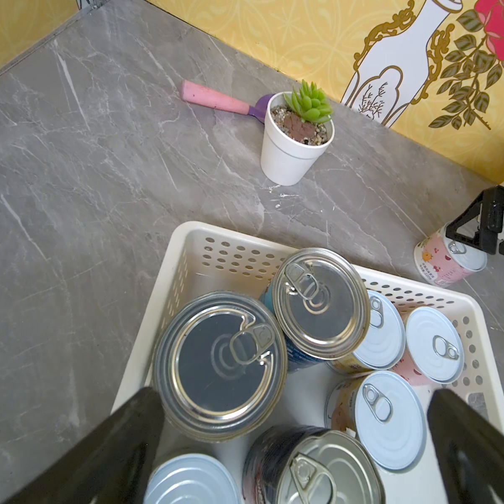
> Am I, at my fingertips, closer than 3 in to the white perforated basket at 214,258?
No.
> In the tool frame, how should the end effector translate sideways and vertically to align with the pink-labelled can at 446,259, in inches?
8.5 in to the right, 4.2 in down.
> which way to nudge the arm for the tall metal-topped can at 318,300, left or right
Right.
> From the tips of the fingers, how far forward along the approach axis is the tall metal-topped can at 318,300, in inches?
Approx. 4.8 in.
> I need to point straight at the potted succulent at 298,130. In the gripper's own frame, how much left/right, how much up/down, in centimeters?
1.0 cm to the right, 4.8 cm up.
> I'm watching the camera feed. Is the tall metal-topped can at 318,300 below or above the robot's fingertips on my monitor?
Above.
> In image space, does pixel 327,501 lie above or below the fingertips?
Below.
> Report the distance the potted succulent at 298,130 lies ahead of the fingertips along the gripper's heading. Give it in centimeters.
Approx. 31.7 cm.
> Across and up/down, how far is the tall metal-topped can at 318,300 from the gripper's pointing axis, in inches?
0.9 in to the right, 2.1 in down.
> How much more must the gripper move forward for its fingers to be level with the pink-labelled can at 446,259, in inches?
Approx. 10.9 in.
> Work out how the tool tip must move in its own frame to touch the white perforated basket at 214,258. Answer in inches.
3.0 in to the left, 2.0 in down, 7.3 in forward.
